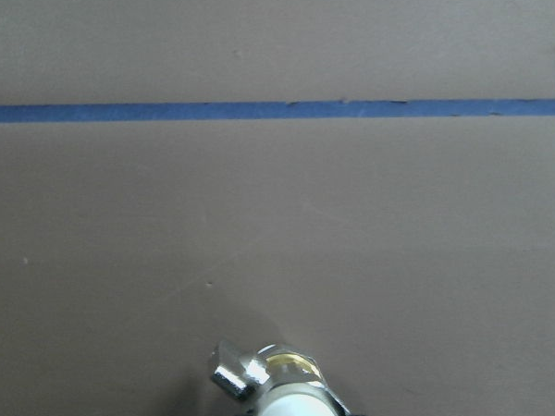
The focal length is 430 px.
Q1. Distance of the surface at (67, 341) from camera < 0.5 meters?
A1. Yep.

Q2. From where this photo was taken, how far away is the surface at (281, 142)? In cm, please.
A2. 24.4 centimeters.

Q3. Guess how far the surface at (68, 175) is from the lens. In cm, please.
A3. 23.7 centimeters.

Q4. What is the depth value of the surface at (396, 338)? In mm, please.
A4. 242 millimeters.

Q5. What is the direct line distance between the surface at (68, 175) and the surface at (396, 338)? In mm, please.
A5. 204 millimeters.

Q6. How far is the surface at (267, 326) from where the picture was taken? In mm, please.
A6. 238 millimeters.

